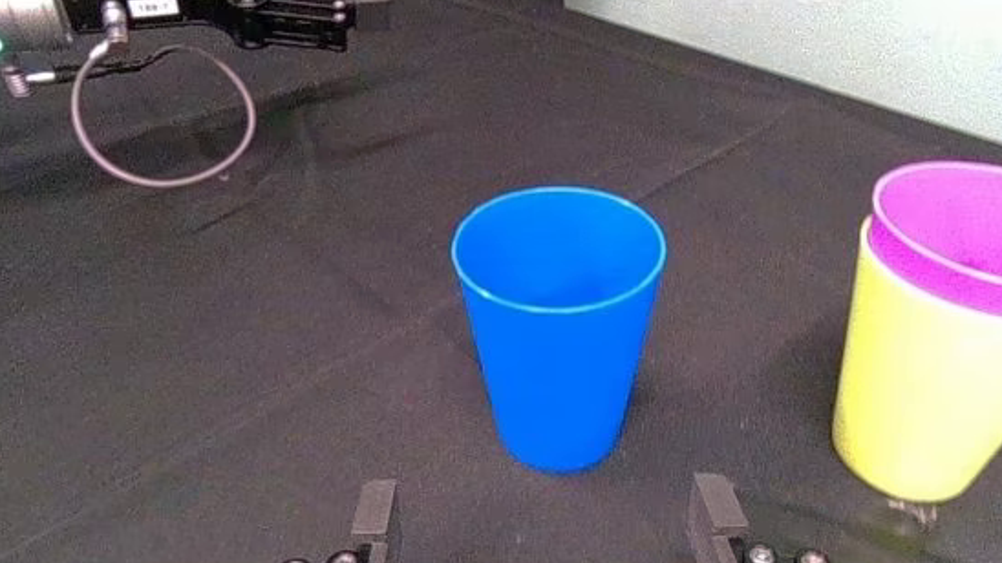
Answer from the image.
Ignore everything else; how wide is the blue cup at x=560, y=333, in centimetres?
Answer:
5.6 centimetres
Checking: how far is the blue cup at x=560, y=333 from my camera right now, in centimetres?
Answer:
19.8 centimetres
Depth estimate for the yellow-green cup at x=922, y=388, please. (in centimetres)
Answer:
20.0 centimetres
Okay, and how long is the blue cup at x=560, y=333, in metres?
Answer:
0.094 metres
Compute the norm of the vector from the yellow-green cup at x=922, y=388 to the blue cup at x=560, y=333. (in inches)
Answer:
4.1 inches
